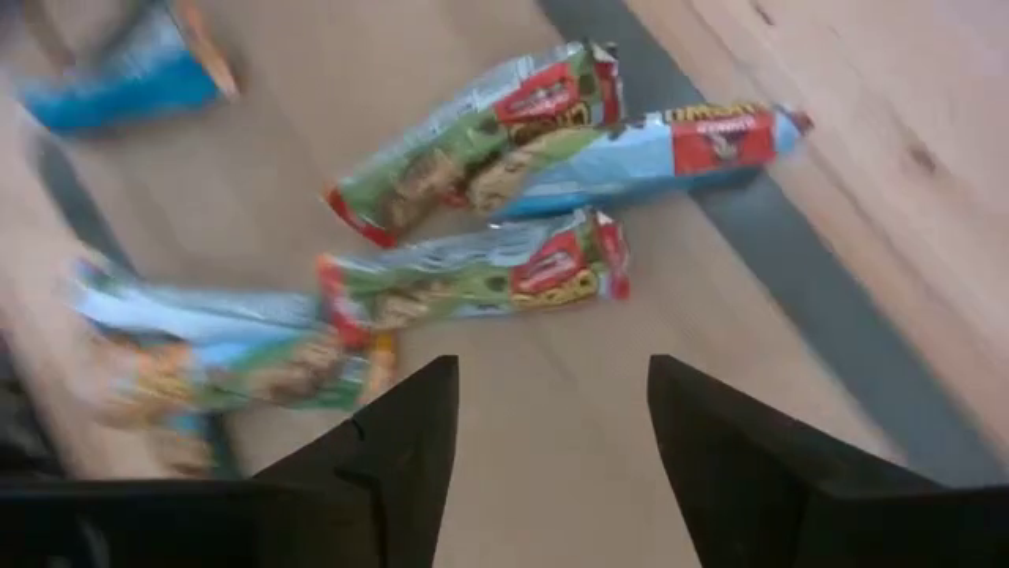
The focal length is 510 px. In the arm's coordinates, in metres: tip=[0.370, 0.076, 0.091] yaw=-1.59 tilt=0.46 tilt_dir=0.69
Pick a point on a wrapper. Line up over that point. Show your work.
Wrapper: pixel (544, 262)
Where the gripper would land: (610, 329)
Error right in the picture ≈ -0.023 m
Error up in the picture ≈ 0.027 m
Picture right, in the arm's axes = (cos(yaw), sin(yaw)) = (cos(-1.59), sin(-1.59)) = (-0.019, -1.000)
Picture up, in the arm's axes = (-sin(yaw), cos(yaw)) = (1.000, -0.019)
Move = error right × picture right + error up × picture up = -0.023 × (-0.019, -1.000) + 0.027 × (1.000, -0.019) = (0.027, 0.022) m
New position = tip + move = (0.370, 0.076) + (0.027, 0.022) = (0.397, 0.098) m
Length of the move = √(0.027² + 0.022²) = 0.035 m
Lined up before moving (within 0.02 m)? 0.035 ≥ 0.02, so no
